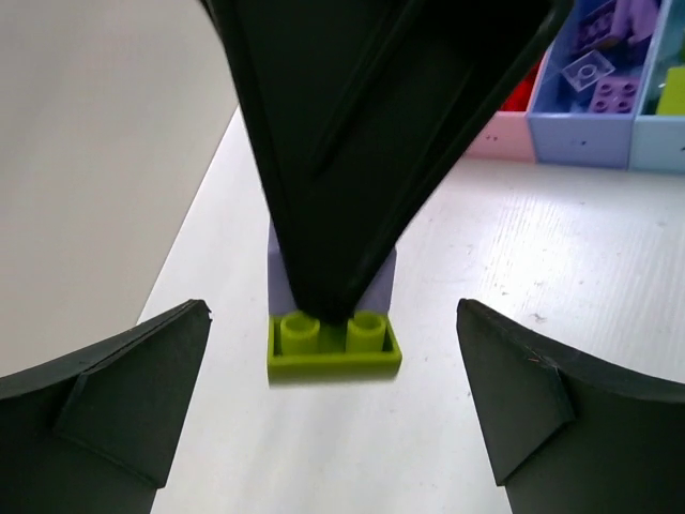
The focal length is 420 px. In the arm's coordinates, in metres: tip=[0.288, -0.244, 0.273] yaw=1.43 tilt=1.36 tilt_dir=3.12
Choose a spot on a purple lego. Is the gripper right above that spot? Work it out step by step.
Purple lego: at (614, 96)
Where the gripper would land: (490, 393)
Error right in the image ≈ 0.144 m
Error up in the image ≈ 0.217 m
Image right, in the arm's axes = (cos(yaw), sin(yaw)) = (cos(1.43), sin(1.43)) = (0.140, 0.990)
Image up, in the arm's axes = (-sin(yaw), cos(yaw)) = (-0.990, 0.140)
Move = error right * image right + error up * image up = 0.144 * (0.140, 0.990) + 0.217 * (-0.990, 0.140) = (-0.195, 0.173) m
Goal = tip + move = (0.288, -0.244) + (-0.195, 0.173) = (0.093, -0.071) m
Distance to move = sqrt((-0.195)^2 + 0.173^2) = 0.261 m
Lined up (within 0.02 m)? 0.261 >= 0.02, so no
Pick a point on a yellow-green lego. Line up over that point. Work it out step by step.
Yellow-green lego: at (307, 348)
Where the gripper would land: (490, 393)
Error right in the image ≈ 0.019 m, after correcting for the viewing angle (in raw pixels, the point is left of the landing spot)
Error up in the image ≈ -0.025 m, after correcting for the viewing angle (in raw pixels, the point is above the landing spot)
Image right, in the arm's axes = (cos(yaw), sin(yaw)) = (cos(1.43), sin(1.43)) = (0.140, 0.990)
Image up, in the arm's axes = (-sin(yaw), cos(yaw)) = (-0.990, 0.140)
Move = error right * image right + error up * image up = 0.019 * (0.140, 0.990) + (-0.025) * (-0.990, 0.140) = (0.027, 0.015) m
Goal = tip + move = (0.288, -0.244) + (0.027, 0.015) = (0.315, -0.229) m
Distance to move = sqrt(0.027^2 + 0.015^2) = 0.031 m
Lined up before the move (within 0.02 m)? 0.031 >= 0.02, so no
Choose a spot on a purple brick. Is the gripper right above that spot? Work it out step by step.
Purple brick: at (603, 29)
Where the gripper would land: (490, 393)
Error right in the image ≈ 0.154 m
Error up in the image ≈ 0.297 m
Image right, in the arm's axes = (cos(yaw), sin(yaw)) = (cos(1.43), sin(1.43)) = (0.140, 0.990)
Image up, in the arm's axes = (-sin(yaw), cos(yaw)) = (-0.990, 0.140)
Move = error right * image right + error up * image up = 0.154 * (0.140, 0.990) + 0.297 * (-0.990, 0.140) = (-0.272, 0.194) m
Goal = tip + move = (0.288, -0.244) + (-0.272, 0.194) = (0.016, -0.050) m
Distance to move = sqrt((-0.272)^2 + 0.194^2) = 0.334 m
Lined up (within 0.02 m)? 0.334 >= 0.02, so no
